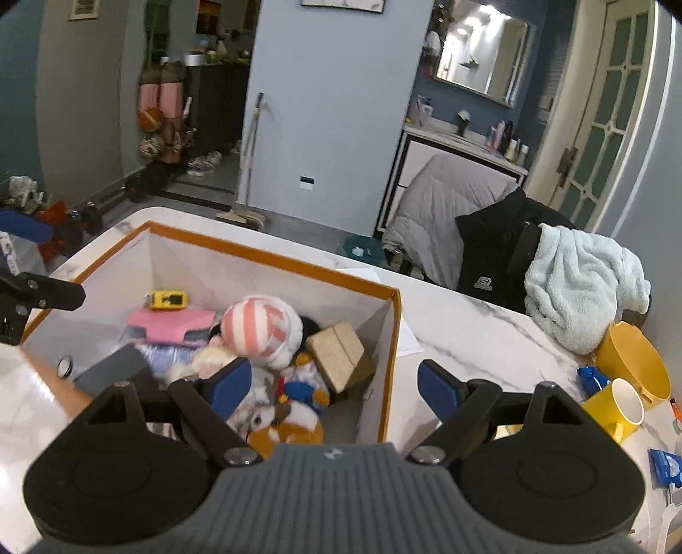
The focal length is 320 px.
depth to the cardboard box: 29 centimeters
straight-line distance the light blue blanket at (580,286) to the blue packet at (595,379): 19 centimeters
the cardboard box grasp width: 5 centimeters
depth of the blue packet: 36 centimeters
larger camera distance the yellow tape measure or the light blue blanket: The light blue blanket
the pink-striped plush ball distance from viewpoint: 26 centimeters
